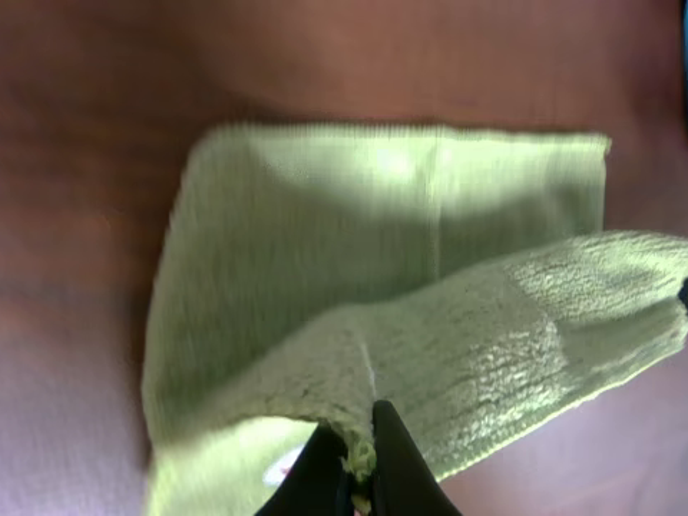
Work out how far pixel 88,23 is from the camera's viewpoint.
15.8 centimeters
So is pixel 227,369 further from the camera than 40 centimeters, would you say? Reply YES or NO.
NO
Tell me the depth offset from pixel 68,478 to pixel 321,165.
4.5 centimeters
